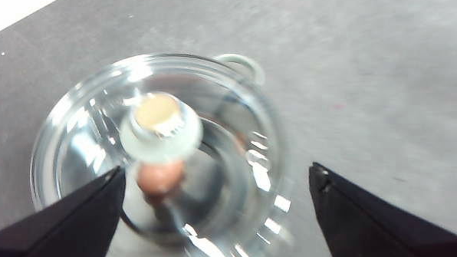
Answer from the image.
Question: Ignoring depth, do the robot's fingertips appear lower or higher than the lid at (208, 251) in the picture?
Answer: Higher

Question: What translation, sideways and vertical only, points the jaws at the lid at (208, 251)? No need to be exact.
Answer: Left: 0.01 metres, down: 0.14 metres

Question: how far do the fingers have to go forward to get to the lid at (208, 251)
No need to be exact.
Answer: 0.11 metres

